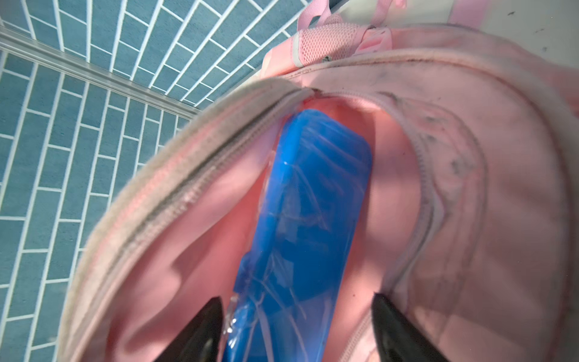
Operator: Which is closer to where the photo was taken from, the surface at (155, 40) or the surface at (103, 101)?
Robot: the surface at (155, 40)
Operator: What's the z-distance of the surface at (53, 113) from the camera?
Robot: about 47.2 cm
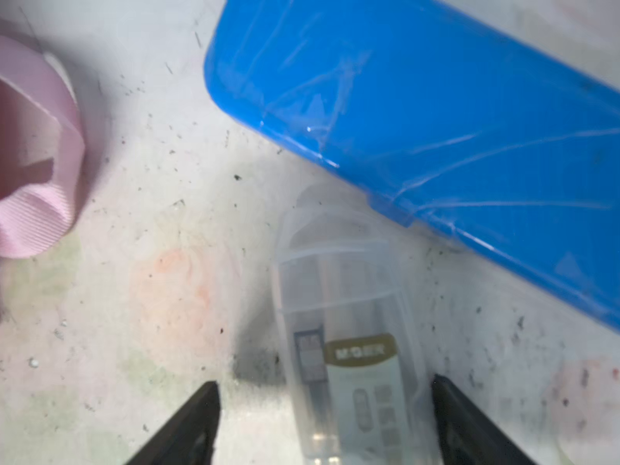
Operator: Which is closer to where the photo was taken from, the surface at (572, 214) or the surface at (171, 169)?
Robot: the surface at (572, 214)
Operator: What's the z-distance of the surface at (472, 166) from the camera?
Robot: about 7.3 cm
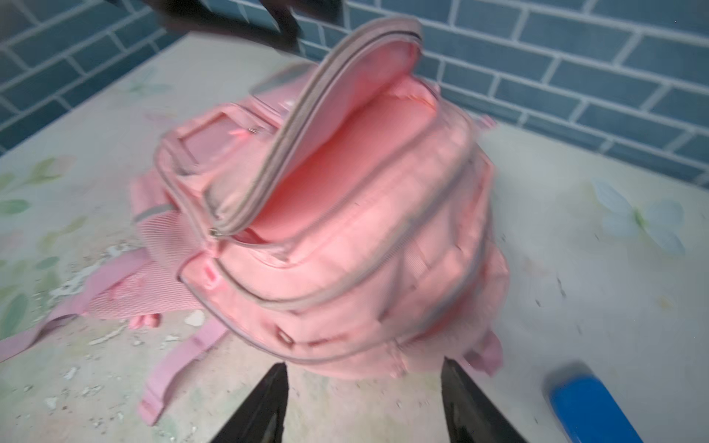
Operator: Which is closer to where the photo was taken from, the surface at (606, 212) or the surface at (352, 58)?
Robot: the surface at (352, 58)
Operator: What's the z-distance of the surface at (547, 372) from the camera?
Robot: about 24.4 cm
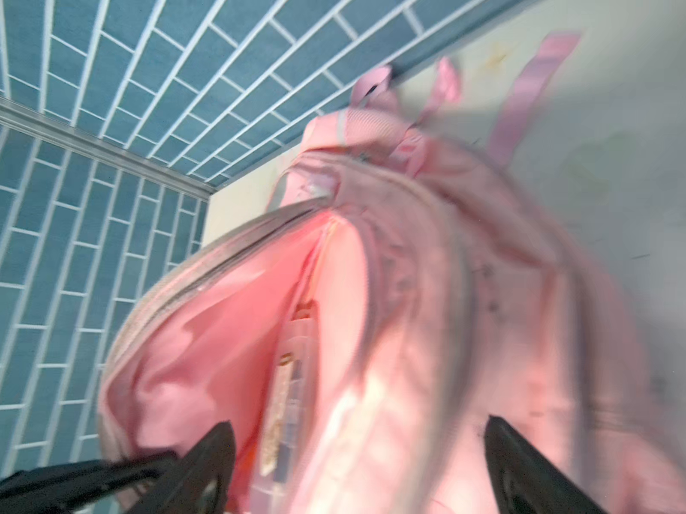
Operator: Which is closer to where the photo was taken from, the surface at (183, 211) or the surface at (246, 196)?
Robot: the surface at (246, 196)
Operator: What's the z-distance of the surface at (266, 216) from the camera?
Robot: about 15.5 cm
